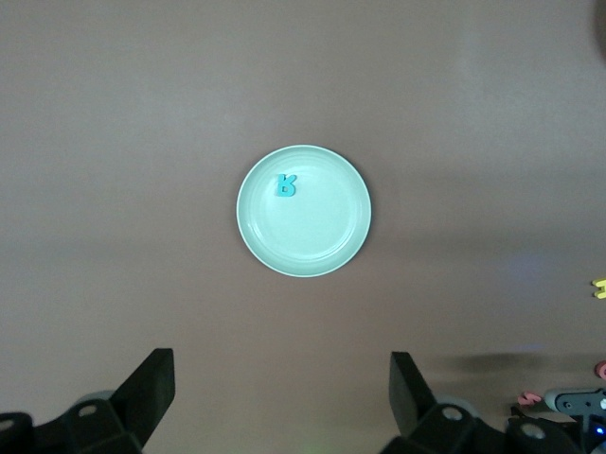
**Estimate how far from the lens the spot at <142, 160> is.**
22.3 in

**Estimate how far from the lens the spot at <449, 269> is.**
23.0 in

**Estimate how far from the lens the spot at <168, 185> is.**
22.6 in

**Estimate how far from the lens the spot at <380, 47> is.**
20.4 in

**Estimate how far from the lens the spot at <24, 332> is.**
25.3 in

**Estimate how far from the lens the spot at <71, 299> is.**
24.6 in

